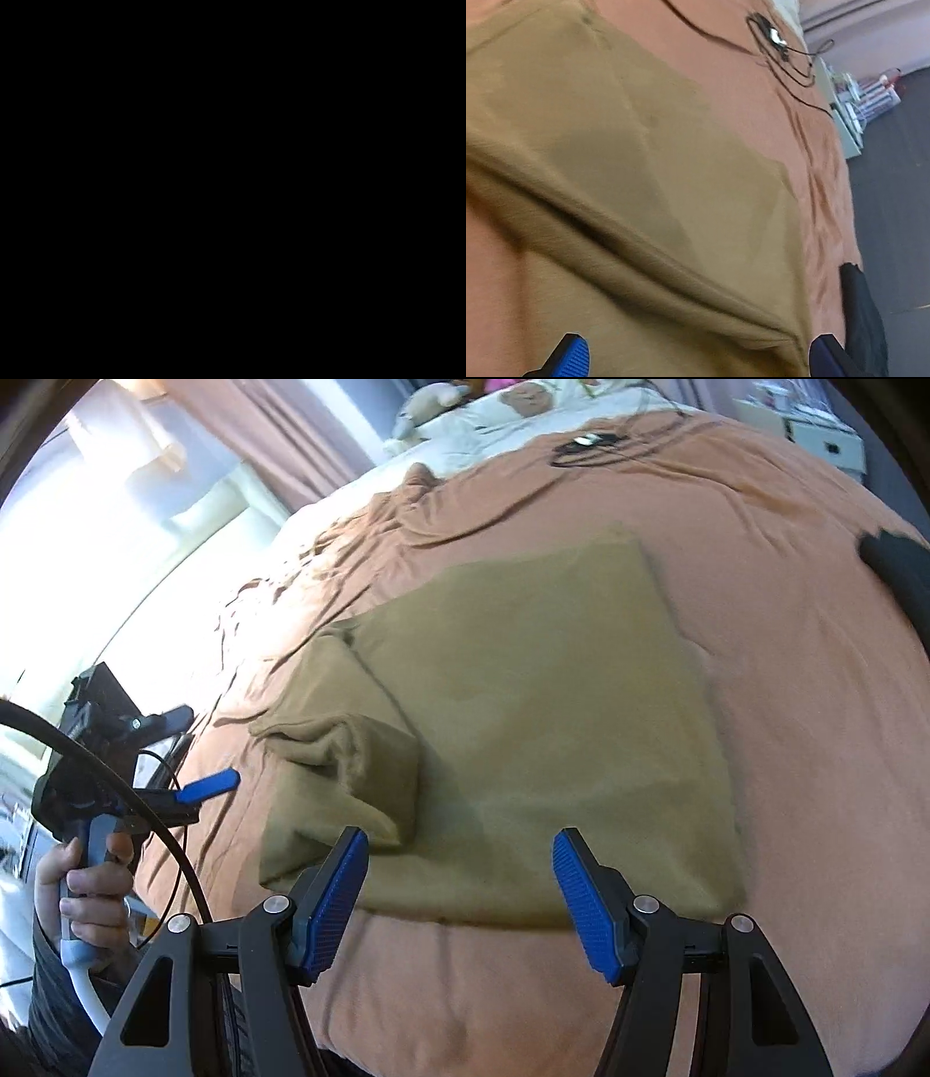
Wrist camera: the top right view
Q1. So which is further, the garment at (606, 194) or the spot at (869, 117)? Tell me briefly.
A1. It would be the spot at (869, 117).

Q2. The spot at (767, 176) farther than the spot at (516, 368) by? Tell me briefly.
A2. by 279 mm

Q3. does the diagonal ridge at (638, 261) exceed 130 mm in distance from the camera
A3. Yes

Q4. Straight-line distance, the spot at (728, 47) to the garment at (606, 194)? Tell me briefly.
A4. Roughly 408 mm in a straight line.

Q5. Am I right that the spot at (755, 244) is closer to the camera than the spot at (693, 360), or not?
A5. No

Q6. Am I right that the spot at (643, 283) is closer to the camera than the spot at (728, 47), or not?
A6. Yes

